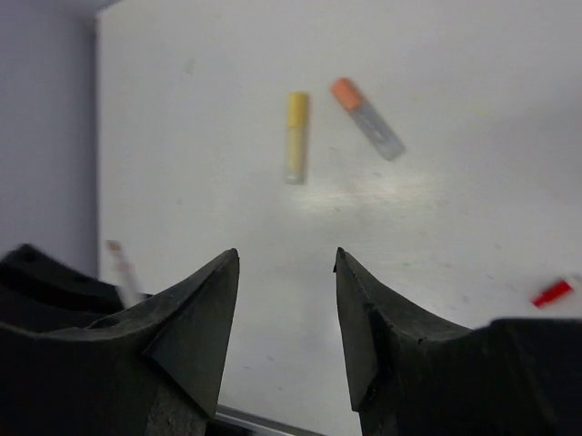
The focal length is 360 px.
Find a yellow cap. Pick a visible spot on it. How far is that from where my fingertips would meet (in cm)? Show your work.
Where the fingertips would meet: at (285, 260), depth ≈ 14.9 cm
Yellow cap: at (297, 99), depth ≈ 45.5 cm
Forward = object depth − fingertip depth = 45.5 − 14.9 = 30.6 cm
Right of the fingertips ≈ 0.5 cm
Down from the fingertips ≈ -16.7 cm
Total distance = √(forward² + right² + down²) = √(30.6² + 0.5² + (-16.7)²) = 34.9 cm
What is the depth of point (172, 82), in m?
0.595
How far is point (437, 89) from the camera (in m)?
0.385
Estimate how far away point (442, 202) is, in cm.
38.1
